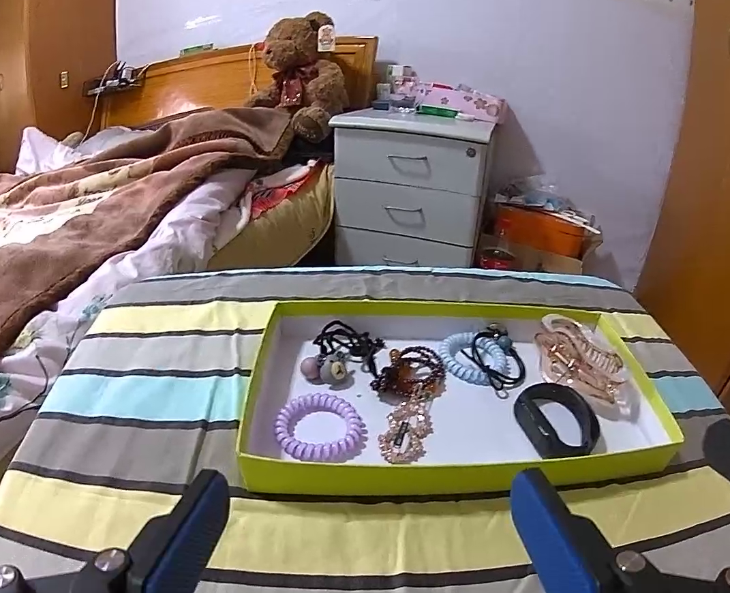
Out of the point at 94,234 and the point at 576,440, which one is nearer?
the point at 576,440

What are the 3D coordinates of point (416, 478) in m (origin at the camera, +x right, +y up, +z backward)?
(0.027, -0.092, -0.198)

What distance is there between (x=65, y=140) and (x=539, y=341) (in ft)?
7.087

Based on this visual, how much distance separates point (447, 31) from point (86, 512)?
153.9 centimetres

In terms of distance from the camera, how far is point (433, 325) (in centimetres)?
33.2

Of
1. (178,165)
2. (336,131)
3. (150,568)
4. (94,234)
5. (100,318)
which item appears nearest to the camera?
(150,568)

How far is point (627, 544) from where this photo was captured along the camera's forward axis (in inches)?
6.92

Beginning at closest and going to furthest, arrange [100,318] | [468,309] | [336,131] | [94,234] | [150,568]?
1. [150,568]
2. [468,309]
3. [100,318]
4. [94,234]
5. [336,131]

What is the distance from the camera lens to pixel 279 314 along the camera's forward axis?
320 millimetres

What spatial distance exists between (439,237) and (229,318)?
81.4 cm

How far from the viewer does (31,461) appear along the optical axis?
206 mm

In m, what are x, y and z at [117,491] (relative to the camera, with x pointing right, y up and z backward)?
(-0.150, -0.111, -0.199)

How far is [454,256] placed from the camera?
3.608ft

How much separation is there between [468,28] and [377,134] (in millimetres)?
636

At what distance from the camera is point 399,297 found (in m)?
0.396

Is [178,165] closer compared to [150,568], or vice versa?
[150,568]

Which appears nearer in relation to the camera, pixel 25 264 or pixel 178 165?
pixel 25 264

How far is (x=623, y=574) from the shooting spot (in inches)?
2.28

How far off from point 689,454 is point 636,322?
0.182m

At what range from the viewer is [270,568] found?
0.560ft

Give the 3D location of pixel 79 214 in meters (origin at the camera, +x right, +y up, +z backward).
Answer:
(-0.693, 0.229, -0.844)

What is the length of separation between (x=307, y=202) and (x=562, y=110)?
2.974 ft

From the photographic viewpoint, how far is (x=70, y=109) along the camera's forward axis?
1556 mm
